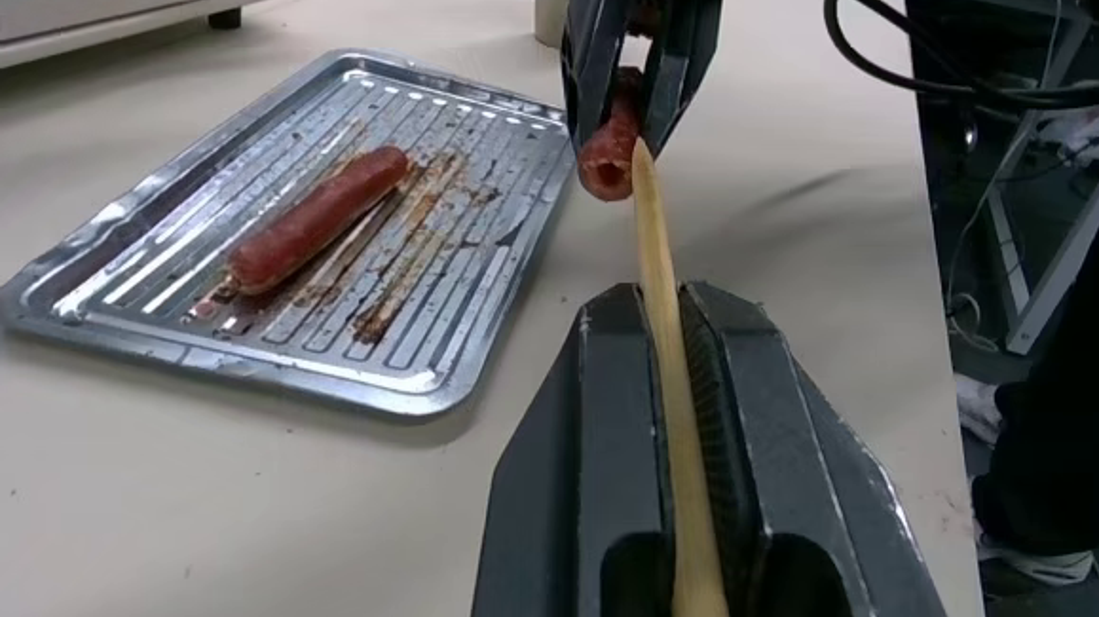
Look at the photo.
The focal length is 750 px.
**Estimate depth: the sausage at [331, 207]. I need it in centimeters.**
I'd say 25.9 cm.

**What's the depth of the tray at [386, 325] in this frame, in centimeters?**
It's 23.1 cm away.

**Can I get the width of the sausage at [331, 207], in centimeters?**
Around 1.8 cm, I'd say.

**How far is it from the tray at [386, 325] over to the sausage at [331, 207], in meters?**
Best guess: 0.055 m.

